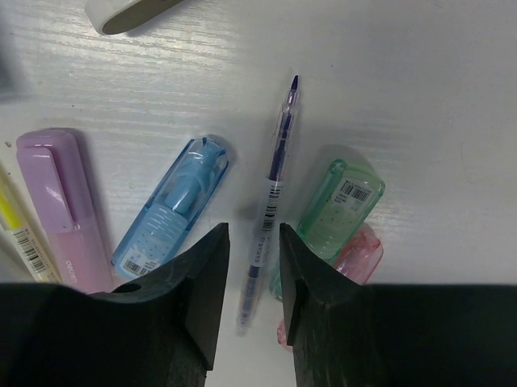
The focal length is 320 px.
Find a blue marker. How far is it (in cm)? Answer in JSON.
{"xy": [153, 239], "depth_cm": 15.0}
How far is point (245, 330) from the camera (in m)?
0.192
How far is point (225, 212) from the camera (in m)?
0.160
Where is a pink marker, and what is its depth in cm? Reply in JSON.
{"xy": [49, 157], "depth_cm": 12.9}
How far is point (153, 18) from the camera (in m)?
0.124
